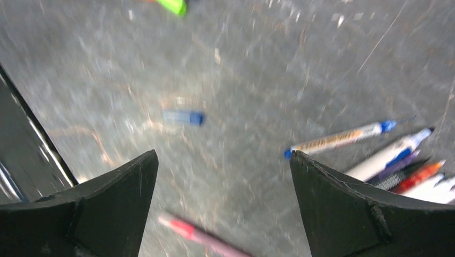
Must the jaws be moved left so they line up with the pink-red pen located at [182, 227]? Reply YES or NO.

YES.

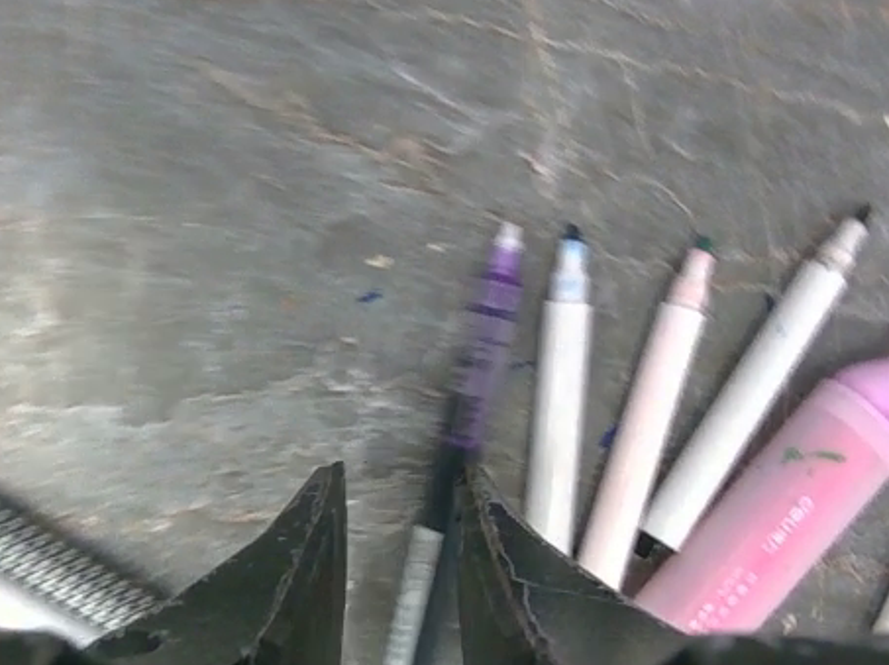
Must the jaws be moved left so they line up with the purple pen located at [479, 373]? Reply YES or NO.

NO.

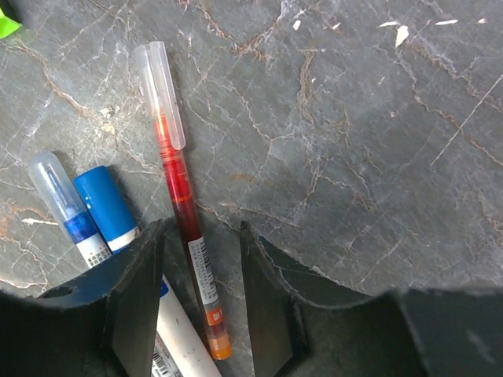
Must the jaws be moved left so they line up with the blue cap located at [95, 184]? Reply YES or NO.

YES.

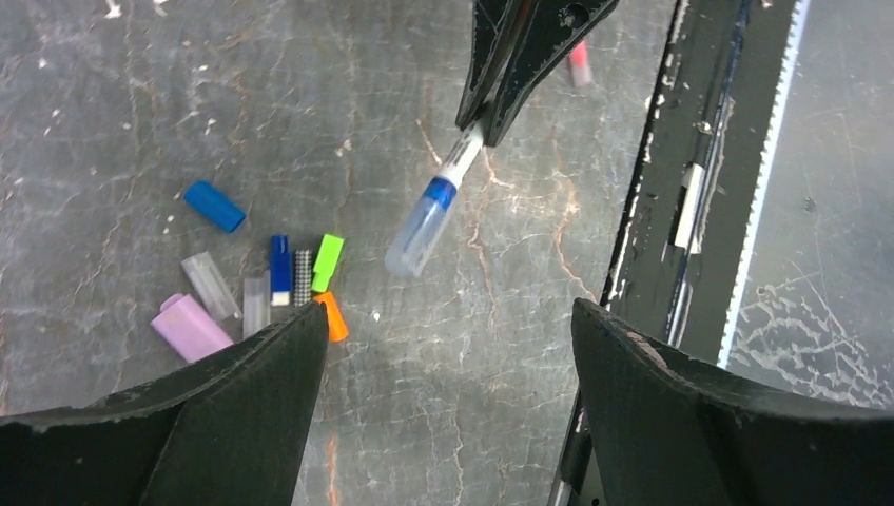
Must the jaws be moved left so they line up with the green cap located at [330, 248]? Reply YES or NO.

YES.

